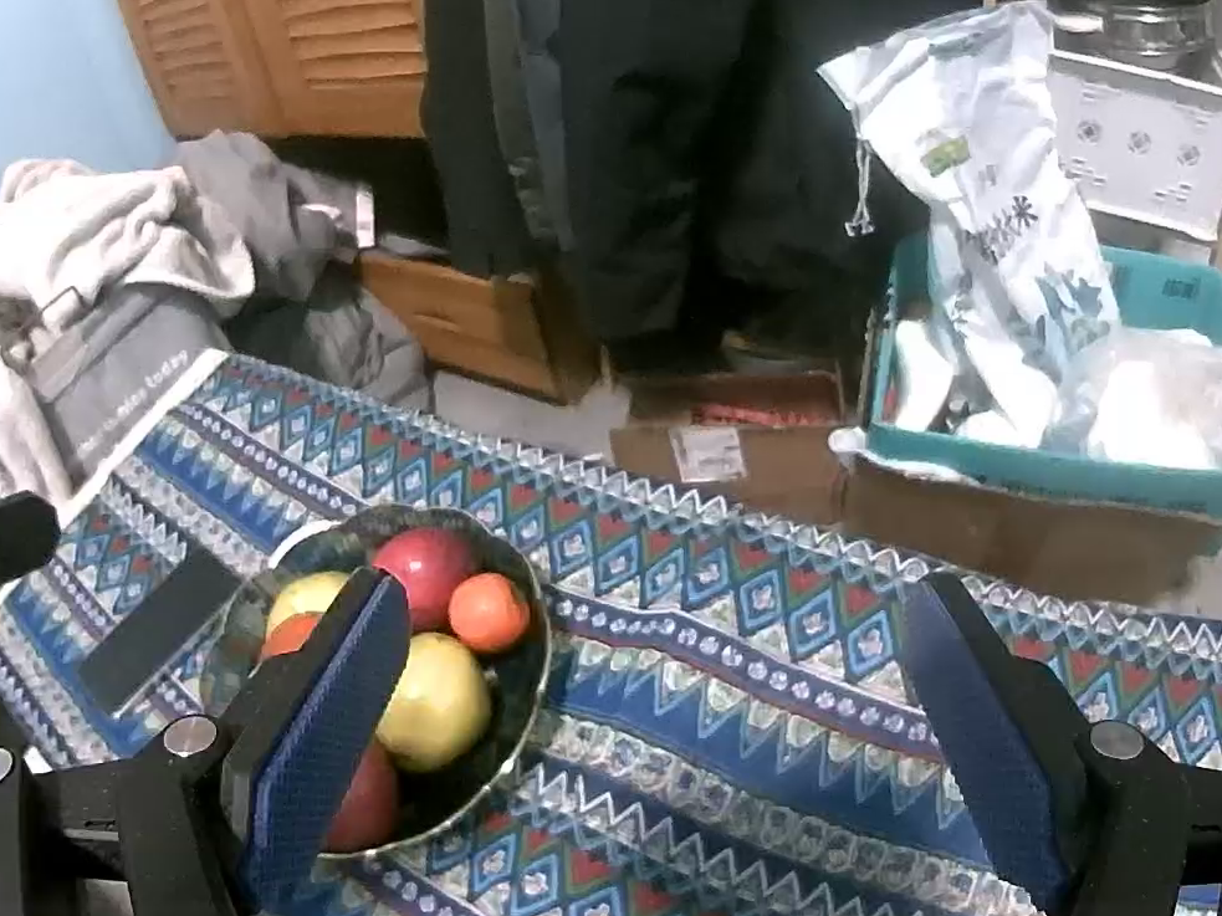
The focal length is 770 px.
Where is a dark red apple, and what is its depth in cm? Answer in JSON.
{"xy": [430, 558], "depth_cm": 44.4}
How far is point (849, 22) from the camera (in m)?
0.56
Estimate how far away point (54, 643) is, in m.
0.47
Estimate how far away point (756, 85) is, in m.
0.63
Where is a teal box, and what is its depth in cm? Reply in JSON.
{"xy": [1162, 295], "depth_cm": 65.0}
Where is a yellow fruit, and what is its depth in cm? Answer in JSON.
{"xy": [438, 710], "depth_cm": 37.6}
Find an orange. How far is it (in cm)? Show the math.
Location: (486, 609)
Edges: (466, 580), (510, 646)
Size in pixels = sqrt((510 - 466)^2 + (646 - 580)^2) = 79 px
Physical size ≈ 4.6 cm
Depth = focal length * physical size / size in pixels = 770 * 4.6 / 79 = 44.8 cm
